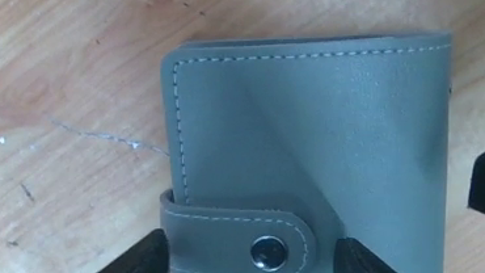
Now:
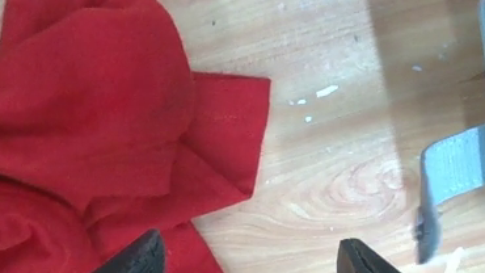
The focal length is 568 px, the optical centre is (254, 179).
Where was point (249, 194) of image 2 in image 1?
out of view
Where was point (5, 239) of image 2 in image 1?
out of view
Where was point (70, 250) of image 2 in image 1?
out of view
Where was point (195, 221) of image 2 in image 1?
out of view
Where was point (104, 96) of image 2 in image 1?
out of view
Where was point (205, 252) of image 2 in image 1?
out of view
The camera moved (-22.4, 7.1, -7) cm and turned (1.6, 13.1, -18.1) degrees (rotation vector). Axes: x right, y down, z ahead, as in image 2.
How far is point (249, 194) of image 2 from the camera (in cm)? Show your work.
Same point in image 1: out of view, so can't triangulate
Depth by eye ~ 22.8 cm
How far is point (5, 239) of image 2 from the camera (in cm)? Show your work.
Same point in image 1: out of view, so can't triangulate
Depth by eye ~ 19.1 cm
